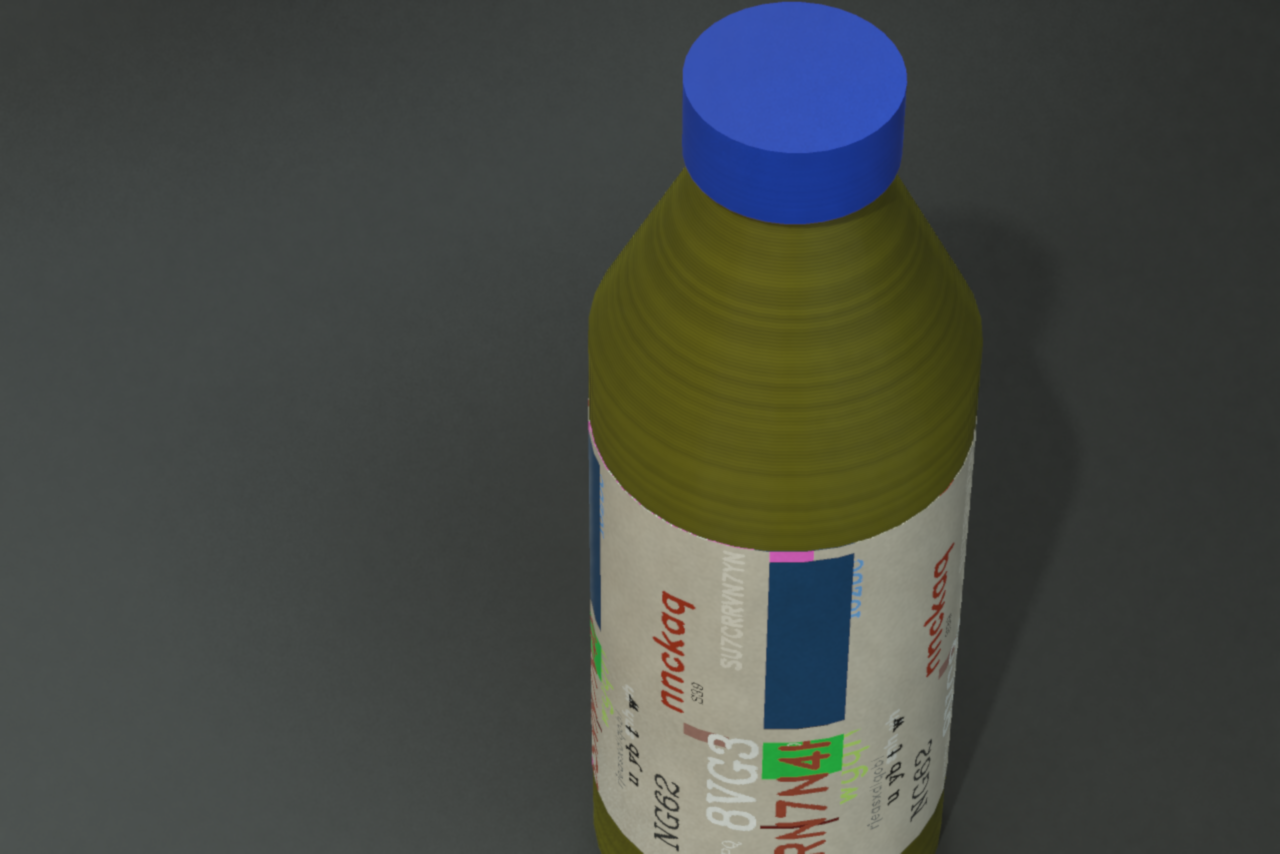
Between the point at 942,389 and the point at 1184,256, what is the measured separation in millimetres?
192

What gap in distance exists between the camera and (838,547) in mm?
594

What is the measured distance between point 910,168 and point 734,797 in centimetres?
18.6

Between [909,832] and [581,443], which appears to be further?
[581,443]

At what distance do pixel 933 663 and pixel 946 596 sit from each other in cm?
1.3

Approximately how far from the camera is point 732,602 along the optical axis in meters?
0.603

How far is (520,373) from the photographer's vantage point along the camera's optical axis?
749mm

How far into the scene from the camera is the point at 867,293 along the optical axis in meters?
0.576

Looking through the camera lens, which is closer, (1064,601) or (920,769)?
(920,769)

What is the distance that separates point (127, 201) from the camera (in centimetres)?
77.9

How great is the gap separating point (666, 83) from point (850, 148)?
0.246 m

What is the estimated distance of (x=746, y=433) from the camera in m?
0.581

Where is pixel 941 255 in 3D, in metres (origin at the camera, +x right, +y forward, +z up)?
(0.042, 0.592, 0.024)

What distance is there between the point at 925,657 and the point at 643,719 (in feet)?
0.143

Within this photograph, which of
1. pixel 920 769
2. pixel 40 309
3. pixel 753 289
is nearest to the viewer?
pixel 753 289

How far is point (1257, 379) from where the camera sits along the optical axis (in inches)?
29.46

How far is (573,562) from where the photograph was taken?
0.719 meters

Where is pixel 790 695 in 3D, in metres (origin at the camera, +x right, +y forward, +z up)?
(0.022, 0.617, -0.039)

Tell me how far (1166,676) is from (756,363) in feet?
0.501

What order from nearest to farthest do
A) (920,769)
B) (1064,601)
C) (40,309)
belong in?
(920,769)
(1064,601)
(40,309)

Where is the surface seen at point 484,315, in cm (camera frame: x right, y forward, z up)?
(-2.8, 75.9, 2.0)

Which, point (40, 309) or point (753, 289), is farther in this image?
point (40, 309)

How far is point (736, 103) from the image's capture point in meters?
0.562
